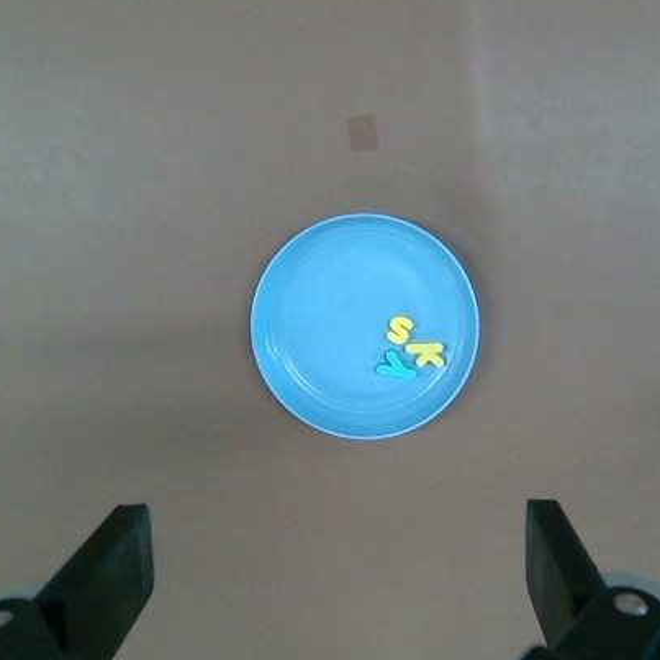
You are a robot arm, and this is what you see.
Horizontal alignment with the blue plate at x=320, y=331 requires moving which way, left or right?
left
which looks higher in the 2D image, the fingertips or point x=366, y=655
the fingertips
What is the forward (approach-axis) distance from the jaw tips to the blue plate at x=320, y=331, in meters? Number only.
0.401
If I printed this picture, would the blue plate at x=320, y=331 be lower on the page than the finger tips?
no
